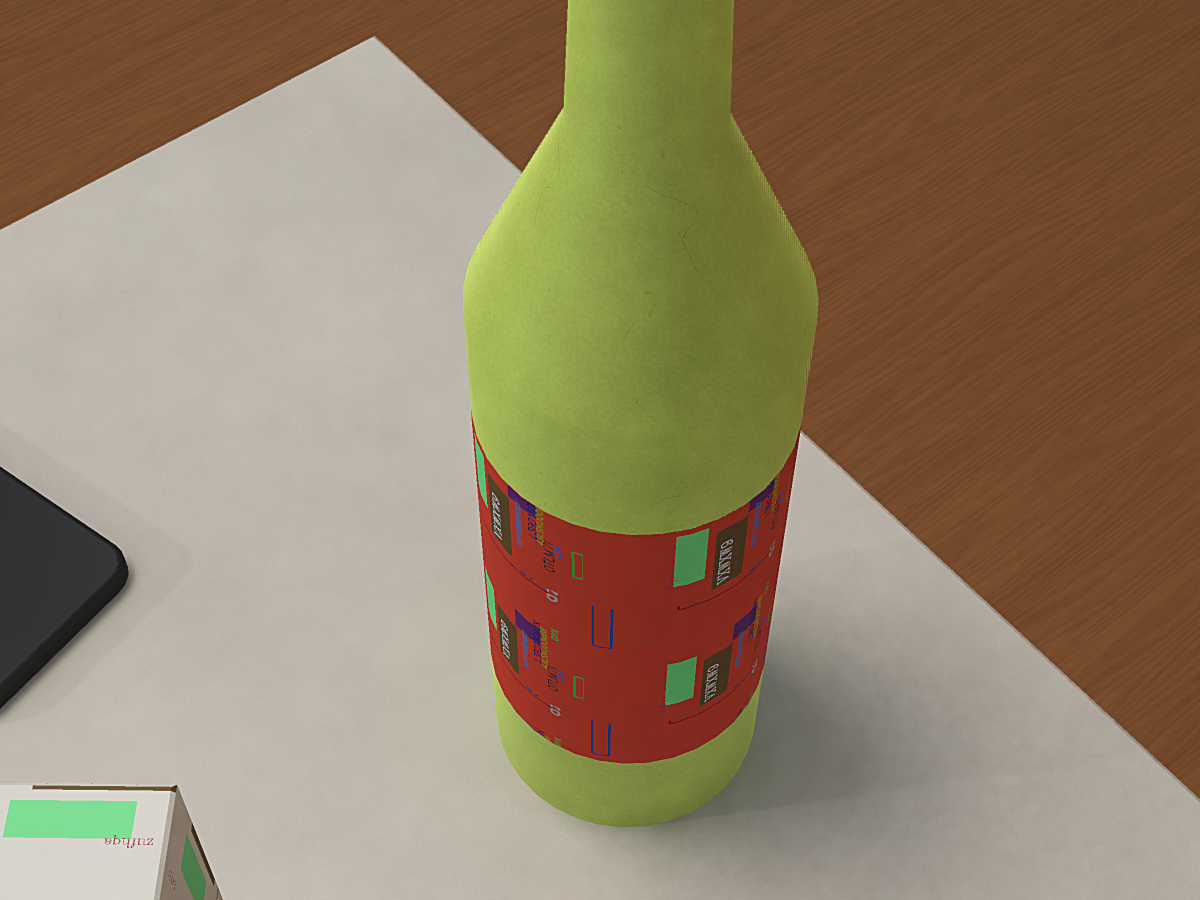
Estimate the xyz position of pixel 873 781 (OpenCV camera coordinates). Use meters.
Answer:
(0.078, 0.095, 0.539)

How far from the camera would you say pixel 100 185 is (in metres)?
0.675

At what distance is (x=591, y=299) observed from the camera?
0.366 meters

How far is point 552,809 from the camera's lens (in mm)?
533

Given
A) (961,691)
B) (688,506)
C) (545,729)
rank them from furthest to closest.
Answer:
(961,691) → (545,729) → (688,506)

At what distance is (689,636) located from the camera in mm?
449

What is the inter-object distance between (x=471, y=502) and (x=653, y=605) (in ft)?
0.563

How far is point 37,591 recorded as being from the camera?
56.5 cm

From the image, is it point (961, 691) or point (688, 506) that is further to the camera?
point (961, 691)

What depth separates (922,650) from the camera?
0.564 m

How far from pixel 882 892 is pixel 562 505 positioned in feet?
0.590

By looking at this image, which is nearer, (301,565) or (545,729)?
(545,729)

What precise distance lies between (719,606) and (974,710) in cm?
14.2

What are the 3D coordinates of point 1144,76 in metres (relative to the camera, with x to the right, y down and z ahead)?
(0.540, -0.371, 1.867)

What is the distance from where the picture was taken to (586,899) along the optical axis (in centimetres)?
51.8

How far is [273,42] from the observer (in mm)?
1889

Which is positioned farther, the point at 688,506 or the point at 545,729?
the point at 545,729

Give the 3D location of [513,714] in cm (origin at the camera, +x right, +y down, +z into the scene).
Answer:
(-2.3, 7.2, 51.1)

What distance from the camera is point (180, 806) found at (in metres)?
0.340

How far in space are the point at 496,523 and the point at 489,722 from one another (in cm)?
12.8

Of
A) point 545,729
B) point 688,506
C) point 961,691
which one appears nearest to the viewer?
point 688,506

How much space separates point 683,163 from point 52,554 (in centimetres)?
30.0

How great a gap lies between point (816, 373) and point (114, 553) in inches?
44.40
